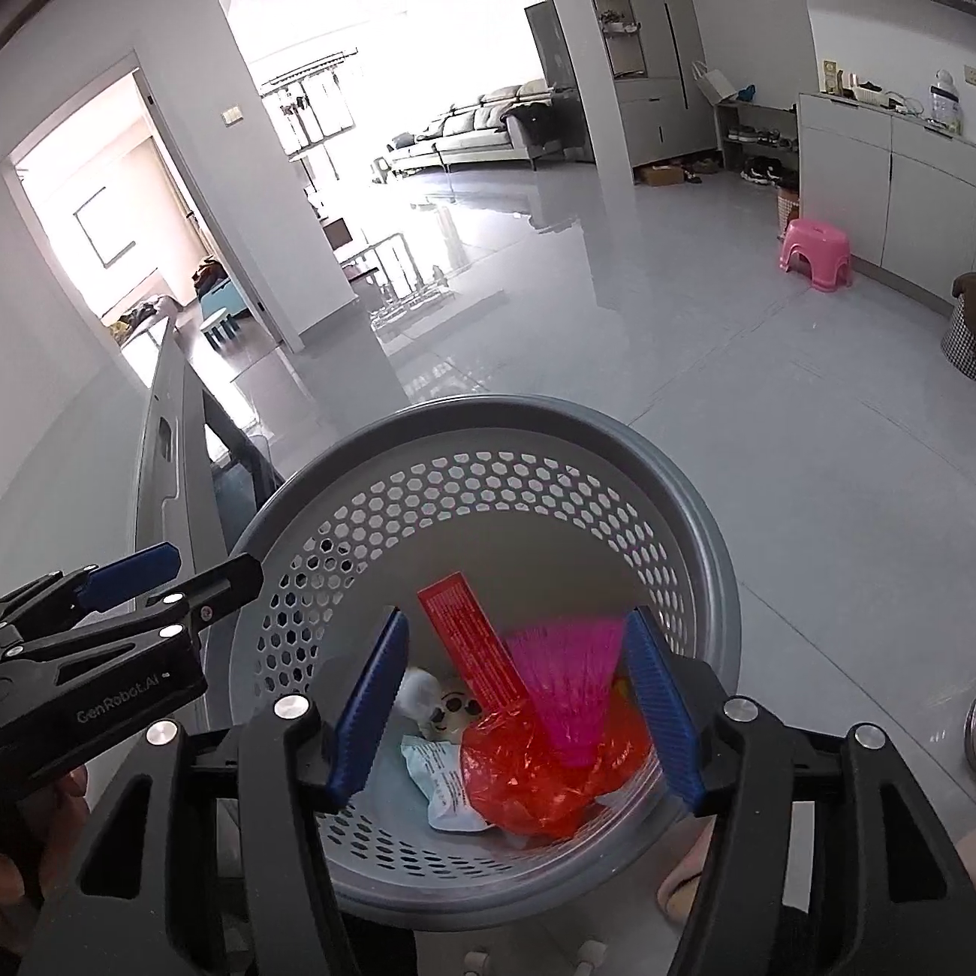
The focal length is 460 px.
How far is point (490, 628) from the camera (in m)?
0.317
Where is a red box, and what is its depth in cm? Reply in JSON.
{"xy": [468, 646], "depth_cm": 31.5}
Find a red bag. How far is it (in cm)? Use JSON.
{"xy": [537, 780], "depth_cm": 19.5}
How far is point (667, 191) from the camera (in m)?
2.427
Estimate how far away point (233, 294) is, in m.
2.743
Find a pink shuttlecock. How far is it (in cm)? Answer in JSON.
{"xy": [573, 674], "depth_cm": 23.6}
